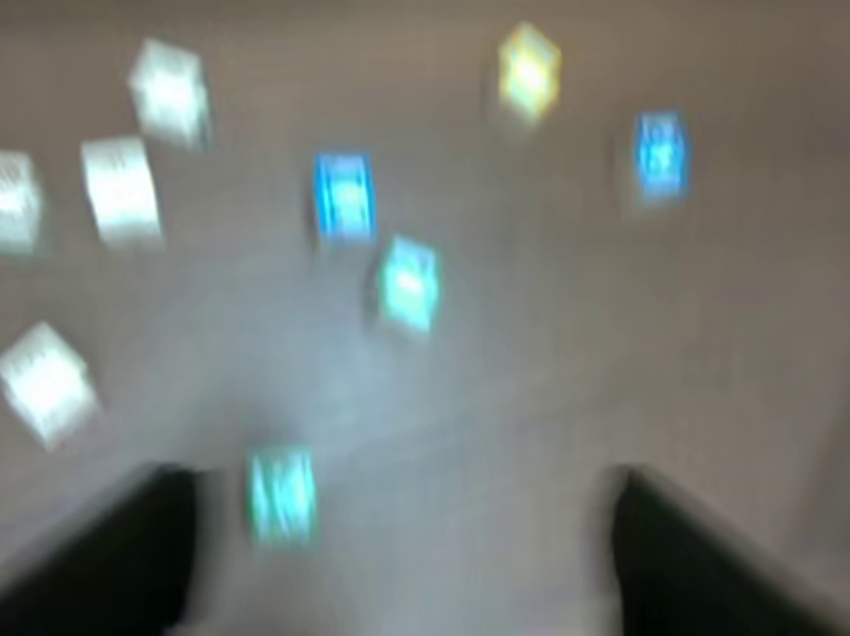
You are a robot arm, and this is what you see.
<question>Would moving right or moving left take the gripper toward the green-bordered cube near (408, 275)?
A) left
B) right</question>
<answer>B) right</answer>
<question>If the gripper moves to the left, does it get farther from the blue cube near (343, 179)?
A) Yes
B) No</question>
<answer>B) No</answer>
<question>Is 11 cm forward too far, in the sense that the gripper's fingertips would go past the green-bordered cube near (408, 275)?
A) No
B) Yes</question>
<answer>A) No</answer>
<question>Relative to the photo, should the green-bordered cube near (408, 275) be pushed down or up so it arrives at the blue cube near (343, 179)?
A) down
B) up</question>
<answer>B) up</answer>
